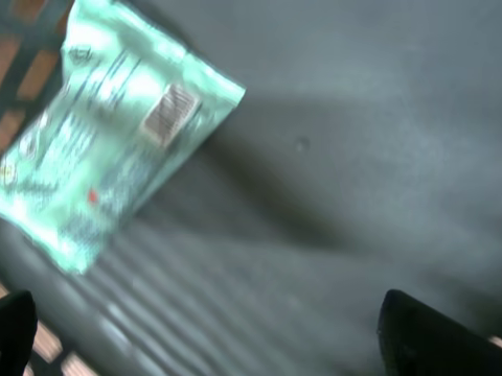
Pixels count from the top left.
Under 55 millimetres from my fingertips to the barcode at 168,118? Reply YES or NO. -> NO.
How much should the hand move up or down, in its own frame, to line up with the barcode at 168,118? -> Up: 33 millimetres.
